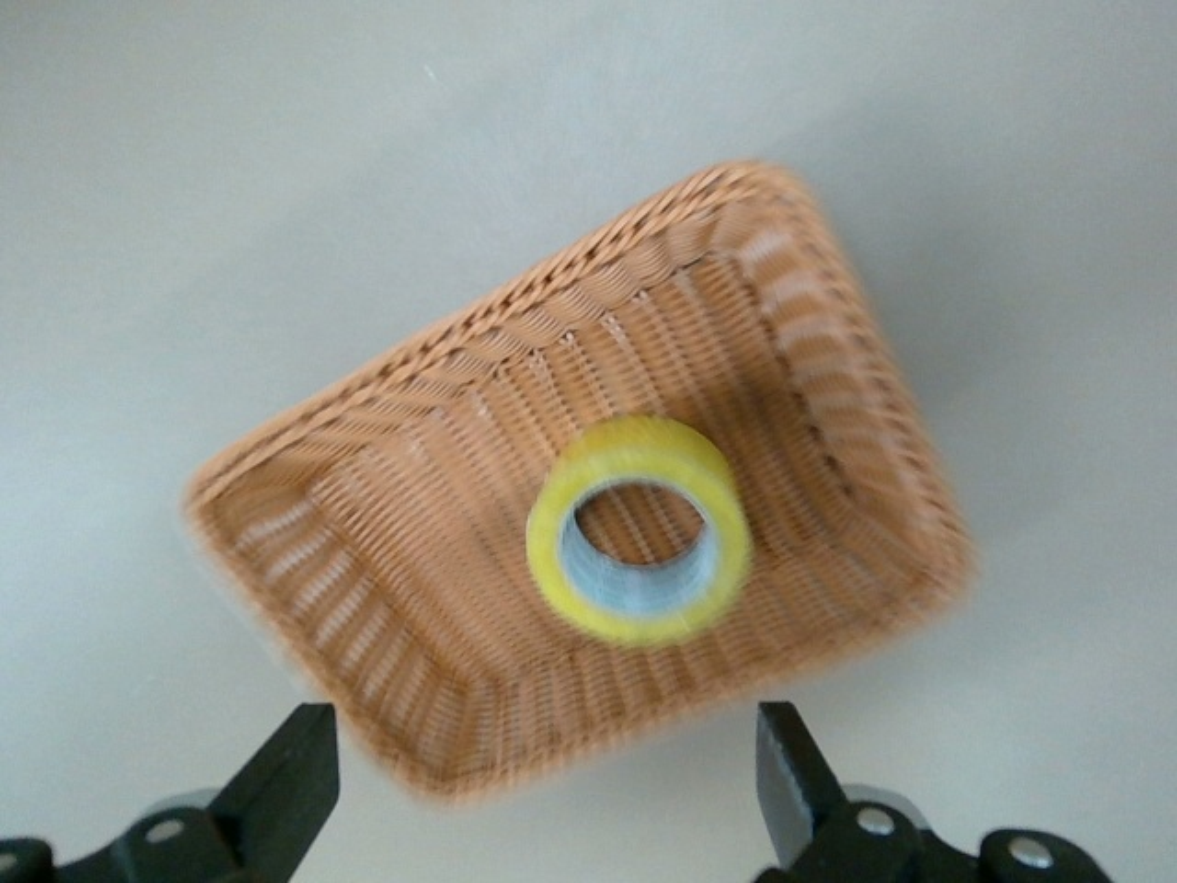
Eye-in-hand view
What would a ruler say the brown basket at (365, 516) is, lengthwise?
a: 34 centimeters
b: 60 centimeters
c: 108 centimeters
=> a: 34 centimeters
